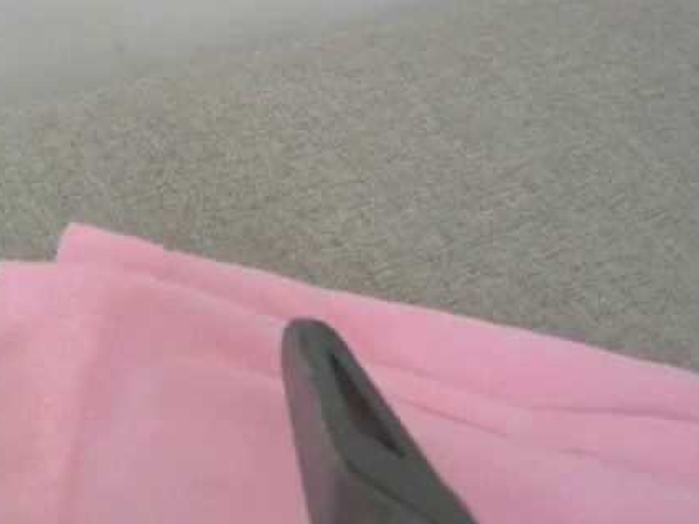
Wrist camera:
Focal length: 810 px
Prompt: How far do you reckon the spot at pixel (564,91) is from the spot at pixel (614,269)? Use inches. Digits only.
Response: 2.5

Prompt: camera to the spot at pixel (693,131) distance pls
Use inches. Digits only.
Response: 9.8

Prompt: the spot at pixel (564,91) vs the spot at pixel (309,183), which is further away
Response: spot at pixel (564,91)

